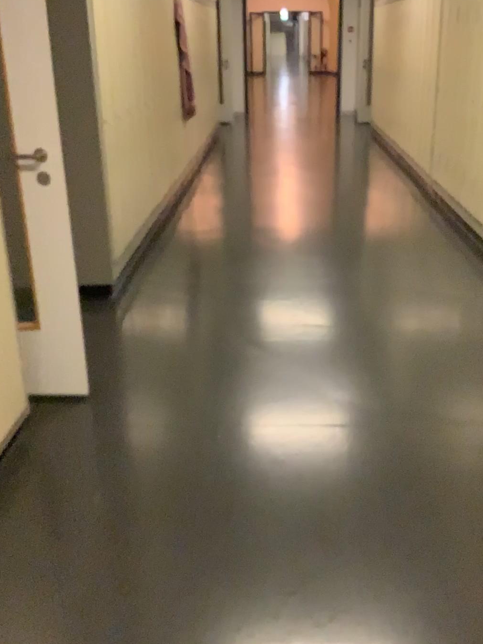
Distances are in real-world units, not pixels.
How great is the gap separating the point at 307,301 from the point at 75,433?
177cm

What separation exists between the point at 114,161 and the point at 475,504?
9.59ft

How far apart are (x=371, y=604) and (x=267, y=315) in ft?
7.34

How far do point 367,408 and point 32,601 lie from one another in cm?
151

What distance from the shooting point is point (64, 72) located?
369cm

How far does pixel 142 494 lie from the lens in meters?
2.53

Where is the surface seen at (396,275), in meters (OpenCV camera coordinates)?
(0.95, -0.28, 4.68)

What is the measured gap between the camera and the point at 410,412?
3008 mm

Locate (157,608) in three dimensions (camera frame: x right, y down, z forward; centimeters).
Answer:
(-22, 75, 202)

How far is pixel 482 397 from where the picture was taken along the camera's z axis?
10.2 feet

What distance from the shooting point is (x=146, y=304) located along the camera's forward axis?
427 cm

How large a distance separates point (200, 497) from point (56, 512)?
451mm

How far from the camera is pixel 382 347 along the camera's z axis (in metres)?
3.63

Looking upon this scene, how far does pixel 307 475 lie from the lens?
102 inches

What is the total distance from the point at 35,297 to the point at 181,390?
71cm

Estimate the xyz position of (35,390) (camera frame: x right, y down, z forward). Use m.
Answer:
(-0.81, 0.27, 3.06)

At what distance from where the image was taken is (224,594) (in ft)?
6.76

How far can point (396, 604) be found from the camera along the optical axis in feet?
6.55
